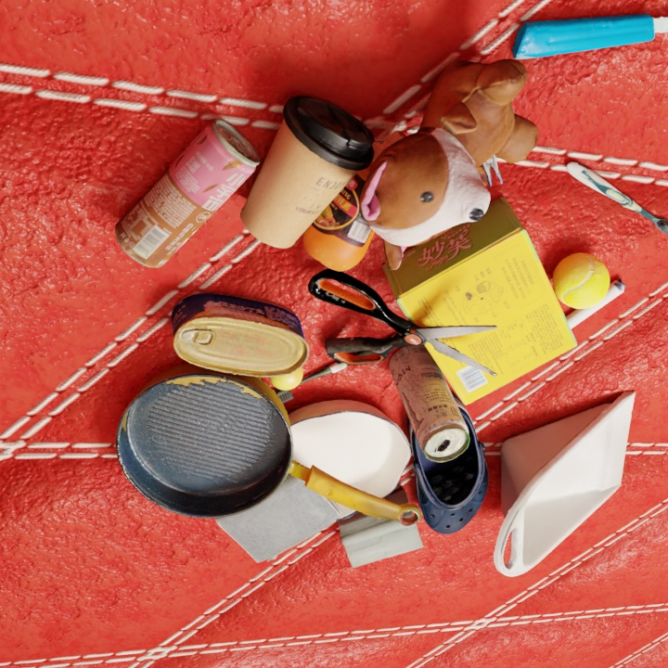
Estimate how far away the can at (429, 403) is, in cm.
99.6
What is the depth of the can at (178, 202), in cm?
79.3
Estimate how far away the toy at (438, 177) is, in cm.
78.4
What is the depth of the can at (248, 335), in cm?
92.0
